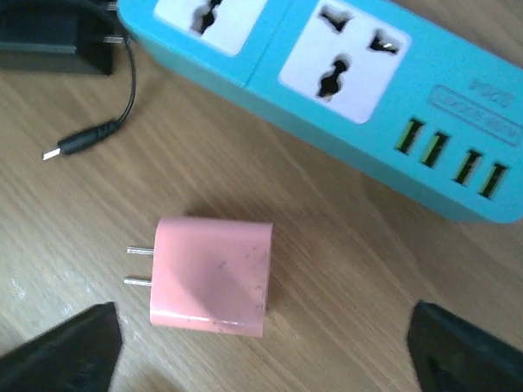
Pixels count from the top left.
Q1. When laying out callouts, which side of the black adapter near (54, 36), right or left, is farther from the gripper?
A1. Left

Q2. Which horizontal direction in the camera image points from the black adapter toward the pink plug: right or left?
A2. Right

